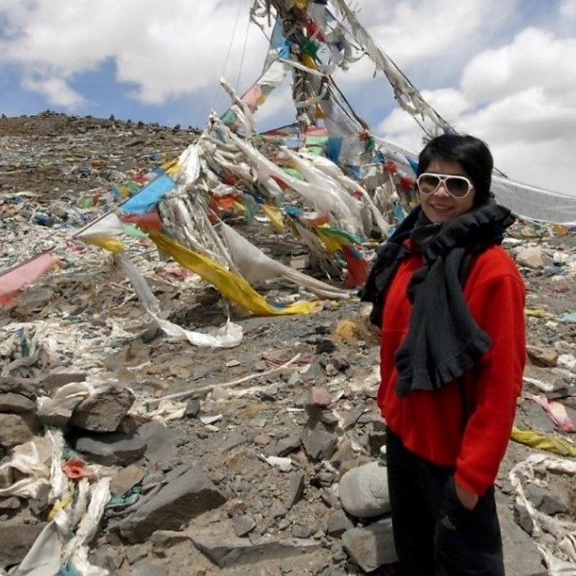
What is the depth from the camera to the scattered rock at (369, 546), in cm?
253.5
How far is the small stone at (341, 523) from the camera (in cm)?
272.5
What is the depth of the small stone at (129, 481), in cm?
301.5
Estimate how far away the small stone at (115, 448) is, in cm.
321.3
